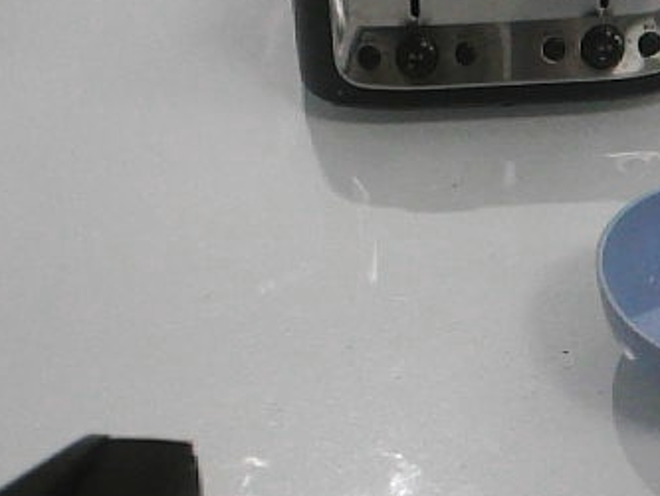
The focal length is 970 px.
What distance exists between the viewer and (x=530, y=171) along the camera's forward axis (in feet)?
1.945

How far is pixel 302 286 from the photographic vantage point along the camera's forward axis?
0.539 m

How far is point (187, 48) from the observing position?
746 millimetres

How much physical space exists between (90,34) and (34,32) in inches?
1.68

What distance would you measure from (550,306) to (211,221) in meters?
0.210

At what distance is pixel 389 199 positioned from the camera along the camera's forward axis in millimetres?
587

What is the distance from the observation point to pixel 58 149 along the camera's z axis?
66.3 centimetres

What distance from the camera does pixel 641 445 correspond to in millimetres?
431

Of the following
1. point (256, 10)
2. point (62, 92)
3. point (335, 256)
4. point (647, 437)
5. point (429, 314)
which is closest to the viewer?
point (647, 437)

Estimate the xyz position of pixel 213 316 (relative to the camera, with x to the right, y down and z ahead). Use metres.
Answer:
(-0.062, 0.037, 0.529)

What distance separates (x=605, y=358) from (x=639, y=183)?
14.4 cm

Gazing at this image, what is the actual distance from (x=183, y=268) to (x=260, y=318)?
0.209ft

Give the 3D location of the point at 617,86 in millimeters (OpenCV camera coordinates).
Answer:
(185, -105, 615)

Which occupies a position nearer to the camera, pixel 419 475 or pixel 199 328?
pixel 419 475

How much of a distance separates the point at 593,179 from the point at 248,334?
0.751ft

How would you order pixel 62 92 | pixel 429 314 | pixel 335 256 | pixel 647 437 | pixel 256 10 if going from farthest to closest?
pixel 256 10, pixel 62 92, pixel 335 256, pixel 429 314, pixel 647 437

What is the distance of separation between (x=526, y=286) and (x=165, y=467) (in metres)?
0.431

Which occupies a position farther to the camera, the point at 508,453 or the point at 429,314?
the point at 429,314

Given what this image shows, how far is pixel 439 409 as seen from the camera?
462 mm

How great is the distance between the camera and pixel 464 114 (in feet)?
2.117

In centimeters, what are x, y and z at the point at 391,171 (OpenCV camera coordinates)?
(3.8, -4.8, 60.8)

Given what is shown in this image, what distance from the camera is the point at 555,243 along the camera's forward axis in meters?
0.541

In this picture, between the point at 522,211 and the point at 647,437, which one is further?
the point at 522,211
